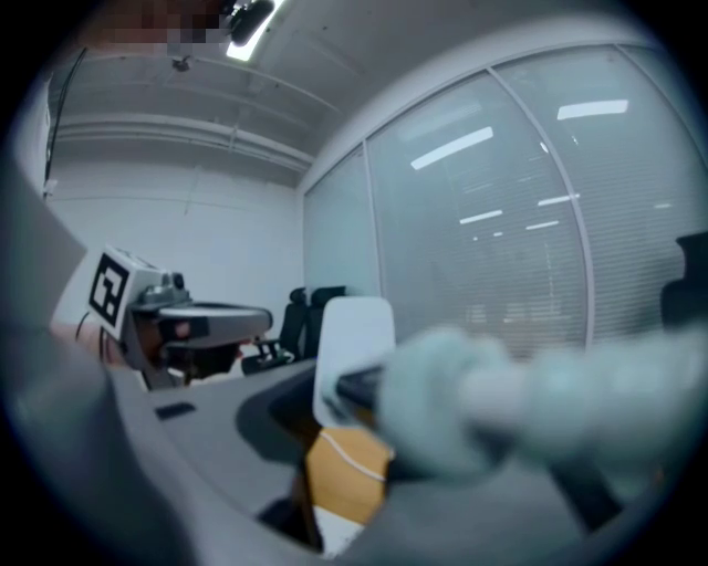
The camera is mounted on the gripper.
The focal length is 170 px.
Q1. The spot at pixel column 310, row 155 to the spot at pixel column 336, row 195, how far? Answer in mm. Use a full sentence.
A1. The real-world distance between the spot at pixel column 310, row 155 and the spot at pixel column 336, row 195 is approximately 1074 mm.

Q2. Do you think the spot at pixel column 336, row 195 or the spot at pixel column 318, row 226 is closer to the camera? Use a full sentence.
A2. Out of the spot at pixel column 336, row 195 and the spot at pixel column 318, row 226, closest to the camera is the spot at pixel column 336, row 195.

Q3. Is the spot at pixel column 310, row 155 at less than 1300 mm from the camera? True or false?
A3. False

Q4. Now find how far the spot at pixel column 446, row 257 is from the spot at pixel column 318, row 226. Answer in mm. Use a full sentence.
A4. The real-world distance between the spot at pixel column 318, row 226 and the spot at pixel column 446, row 257 is approximately 1319 mm.

Q5. What's the range from the camera to the spot at pixel column 367, row 251? Answer in mm. Use a full sentence.
A5. The estimated depth of the spot at pixel column 367, row 251 from the camera is 1182 mm.

Q6. Tell me which of the spot at pixel column 364, row 137 and the spot at pixel column 451, row 266 is more distant from the lens. Use a full sentence.
A6. Measured from the camera, the farther of the spot at pixel column 364, row 137 and the spot at pixel column 451, row 266 is the spot at pixel column 364, row 137.

Q7. what is distance of the spot at pixel column 446, row 257 to the camera
Answer in mm. Use a full sentence.
A7. The distance from the camera to the spot at pixel column 446, row 257 is 778 mm.

Q8. What distance separates the spot at pixel column 451, row 266 from the spot at pixel column 367, row 251? Answer in mm. Use a full sentence.
A8. The spot at pixel column 451, row 266 and the spot at pixel column 367, row 251 sit about 594 mm from each other.

